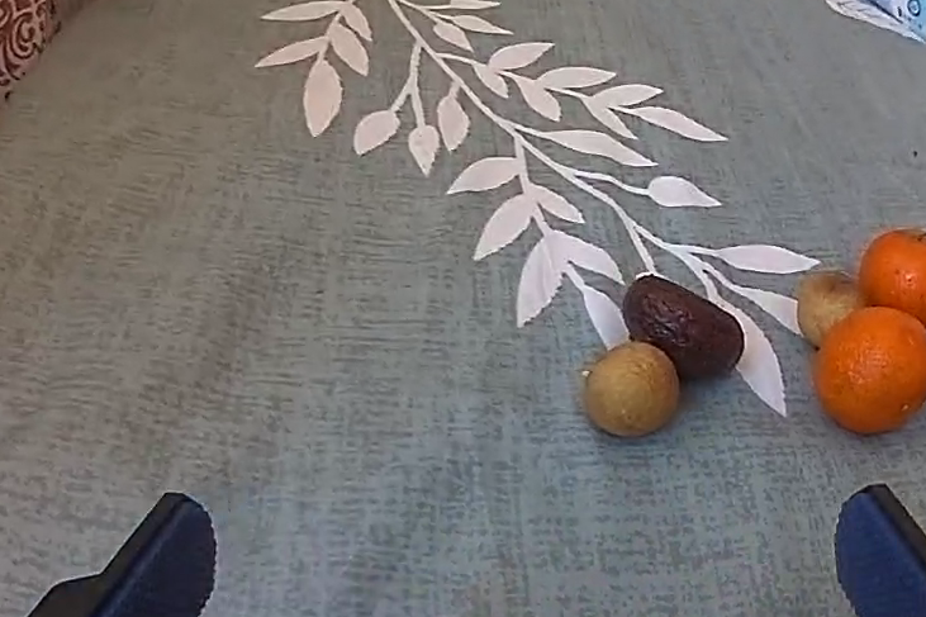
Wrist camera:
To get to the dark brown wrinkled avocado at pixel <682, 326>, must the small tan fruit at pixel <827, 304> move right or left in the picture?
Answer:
Left.
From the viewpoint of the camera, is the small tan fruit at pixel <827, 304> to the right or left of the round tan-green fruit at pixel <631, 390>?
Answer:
Right.
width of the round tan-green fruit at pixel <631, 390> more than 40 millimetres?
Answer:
No.
